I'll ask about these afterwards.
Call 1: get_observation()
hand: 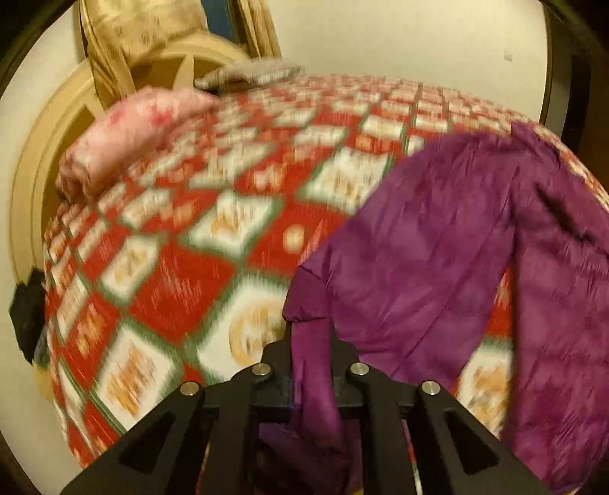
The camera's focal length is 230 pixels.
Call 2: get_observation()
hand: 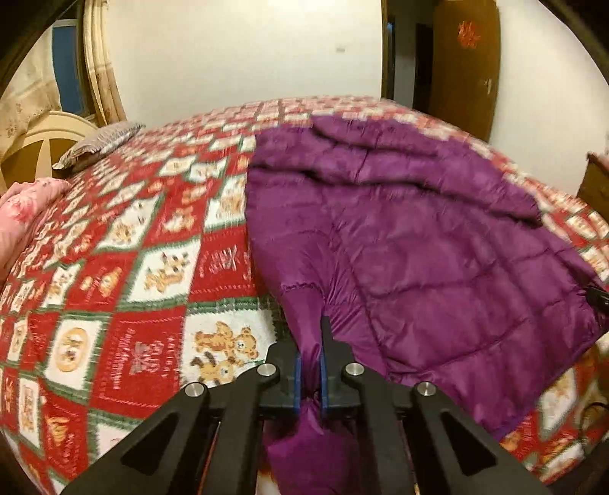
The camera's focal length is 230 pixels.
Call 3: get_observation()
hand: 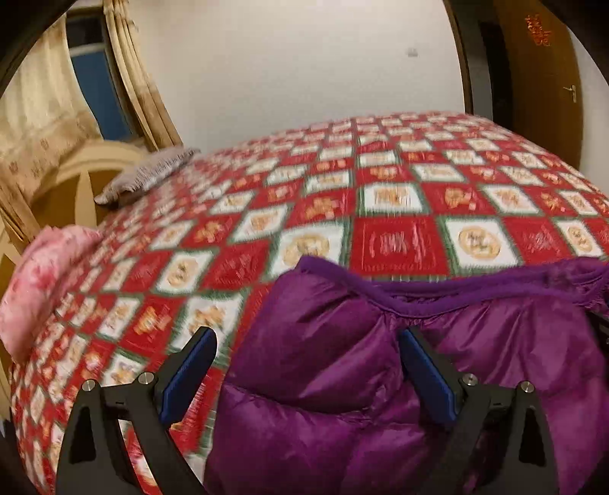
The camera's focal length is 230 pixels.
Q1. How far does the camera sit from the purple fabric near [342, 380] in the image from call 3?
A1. 8.6 centimetres

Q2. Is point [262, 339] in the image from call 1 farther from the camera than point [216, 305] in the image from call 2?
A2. No

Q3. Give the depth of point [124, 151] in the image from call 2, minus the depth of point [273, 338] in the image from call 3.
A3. 62.9 centimetres

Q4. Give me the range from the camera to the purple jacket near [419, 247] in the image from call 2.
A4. 18.5 centimetres

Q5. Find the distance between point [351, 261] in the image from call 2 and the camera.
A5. 17.6 centimetres

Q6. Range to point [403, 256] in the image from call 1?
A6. 16.8 centimetres

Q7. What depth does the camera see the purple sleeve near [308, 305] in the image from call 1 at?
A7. 14.3 centimetres

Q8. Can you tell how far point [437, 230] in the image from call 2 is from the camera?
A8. 20.4 centimetres

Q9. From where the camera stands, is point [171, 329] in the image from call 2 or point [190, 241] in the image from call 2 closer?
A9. Point [171, 329] in the image from call 2

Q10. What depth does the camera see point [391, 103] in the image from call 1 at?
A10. 51.0 centimetres

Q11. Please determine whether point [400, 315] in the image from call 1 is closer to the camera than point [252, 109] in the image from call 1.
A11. Yes

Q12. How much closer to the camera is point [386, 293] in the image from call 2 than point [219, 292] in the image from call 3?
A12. 9.6 centimetres

